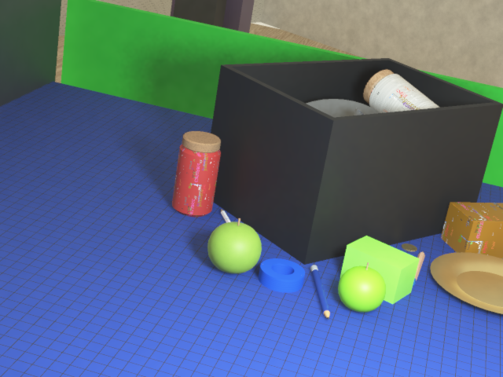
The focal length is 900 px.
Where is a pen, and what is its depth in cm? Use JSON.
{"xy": [320, 291], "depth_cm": 120.1}
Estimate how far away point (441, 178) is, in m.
1.416
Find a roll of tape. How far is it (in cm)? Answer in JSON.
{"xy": [281, 275], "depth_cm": 120.6}
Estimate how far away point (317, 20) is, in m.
5.708
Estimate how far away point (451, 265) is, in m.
1.341
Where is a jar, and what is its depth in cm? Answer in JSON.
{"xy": [196, 173], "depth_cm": 134.8}
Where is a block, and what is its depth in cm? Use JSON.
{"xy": [384, 264], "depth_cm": 121.5}
